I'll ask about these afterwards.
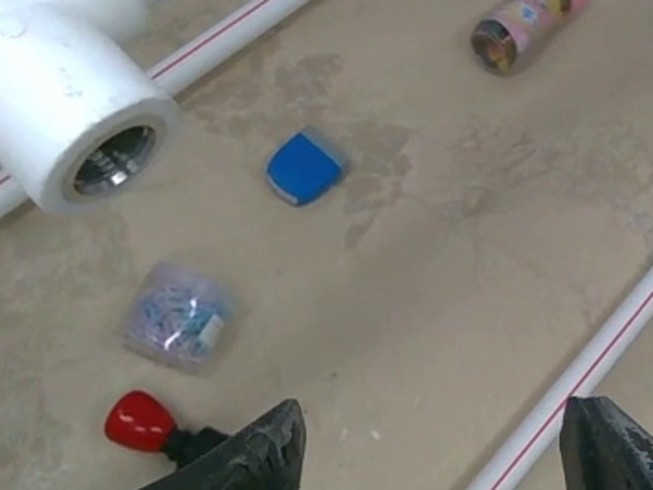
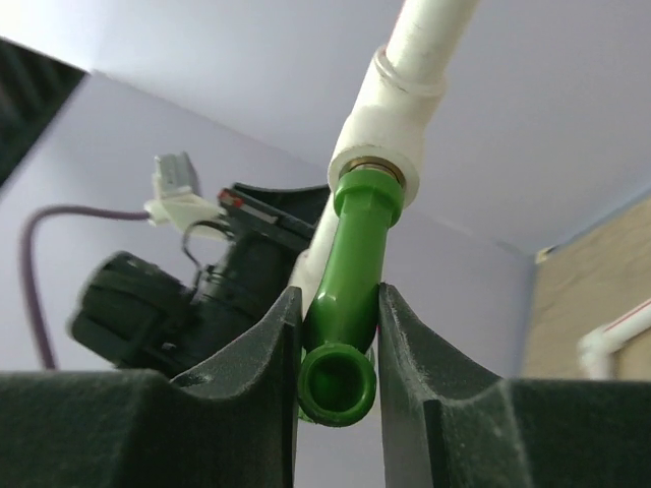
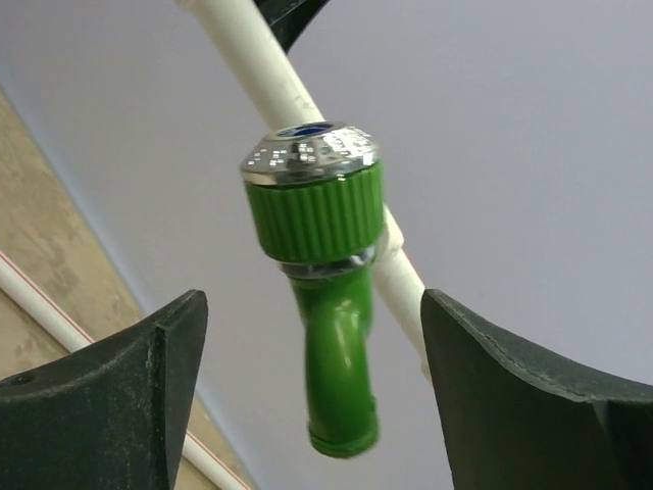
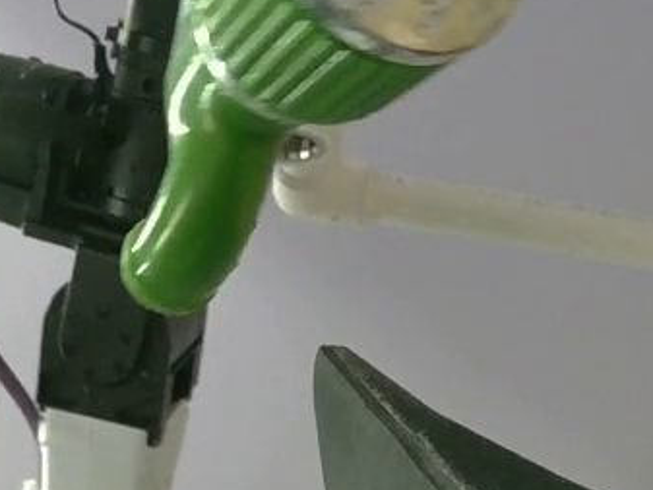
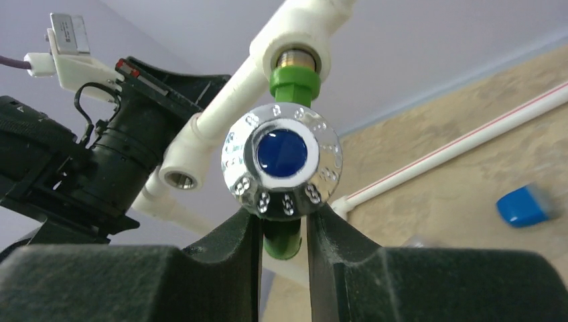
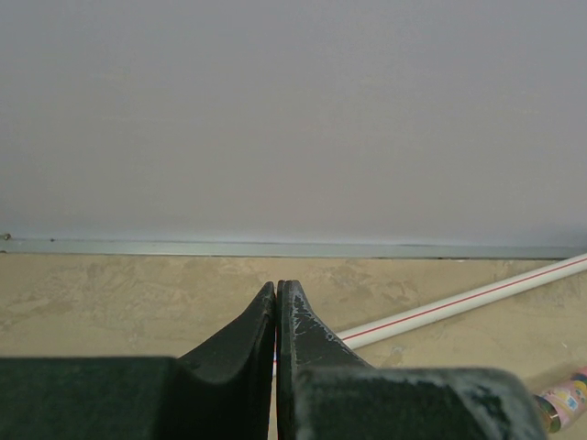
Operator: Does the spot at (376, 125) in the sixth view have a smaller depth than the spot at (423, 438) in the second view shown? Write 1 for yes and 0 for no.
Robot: 0
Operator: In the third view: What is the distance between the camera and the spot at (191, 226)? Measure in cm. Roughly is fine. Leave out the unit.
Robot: 65
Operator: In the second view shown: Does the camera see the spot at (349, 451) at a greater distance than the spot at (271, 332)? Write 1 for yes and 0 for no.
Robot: 1
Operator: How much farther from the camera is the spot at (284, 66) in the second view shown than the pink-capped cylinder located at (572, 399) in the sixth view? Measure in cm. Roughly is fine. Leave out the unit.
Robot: 21
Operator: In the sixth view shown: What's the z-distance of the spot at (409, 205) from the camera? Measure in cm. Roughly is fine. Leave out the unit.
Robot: 55
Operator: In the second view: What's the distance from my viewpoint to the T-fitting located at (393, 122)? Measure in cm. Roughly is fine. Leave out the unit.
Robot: 17
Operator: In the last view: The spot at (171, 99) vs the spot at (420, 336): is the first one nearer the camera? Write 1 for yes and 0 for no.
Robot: 1
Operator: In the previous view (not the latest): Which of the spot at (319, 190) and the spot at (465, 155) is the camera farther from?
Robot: spot at (465, 155)
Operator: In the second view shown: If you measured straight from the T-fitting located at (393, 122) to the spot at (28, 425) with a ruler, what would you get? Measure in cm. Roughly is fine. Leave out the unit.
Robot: 16
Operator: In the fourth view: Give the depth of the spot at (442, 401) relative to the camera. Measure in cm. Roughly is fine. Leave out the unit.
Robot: 71
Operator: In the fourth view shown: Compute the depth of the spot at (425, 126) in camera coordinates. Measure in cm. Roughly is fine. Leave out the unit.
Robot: 74
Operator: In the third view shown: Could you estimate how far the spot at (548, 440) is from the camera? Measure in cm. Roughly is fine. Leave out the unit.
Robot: 7
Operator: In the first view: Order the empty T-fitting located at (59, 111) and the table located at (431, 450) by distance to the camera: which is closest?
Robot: empty T-fitting
